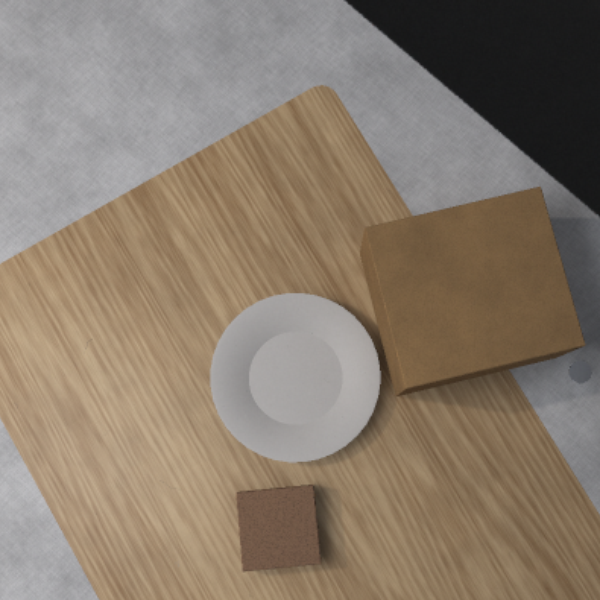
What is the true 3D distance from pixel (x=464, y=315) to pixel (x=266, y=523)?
24.2 centimeters.
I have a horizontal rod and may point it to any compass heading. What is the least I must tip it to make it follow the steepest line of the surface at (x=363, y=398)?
15°.
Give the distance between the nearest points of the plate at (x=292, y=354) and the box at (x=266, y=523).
2.0 centimeters.
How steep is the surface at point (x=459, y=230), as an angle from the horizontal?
0°.
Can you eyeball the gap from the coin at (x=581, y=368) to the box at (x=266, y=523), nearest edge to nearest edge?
24.9 centimeters.
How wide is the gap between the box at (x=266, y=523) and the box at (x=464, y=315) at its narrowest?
10.7 centimeters.
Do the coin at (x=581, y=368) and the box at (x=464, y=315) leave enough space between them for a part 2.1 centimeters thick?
No.
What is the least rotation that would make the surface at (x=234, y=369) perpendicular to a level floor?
70°.
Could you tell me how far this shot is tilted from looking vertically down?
11°.
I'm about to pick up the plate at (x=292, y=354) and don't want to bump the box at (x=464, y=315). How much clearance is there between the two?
0.8 centimeters.
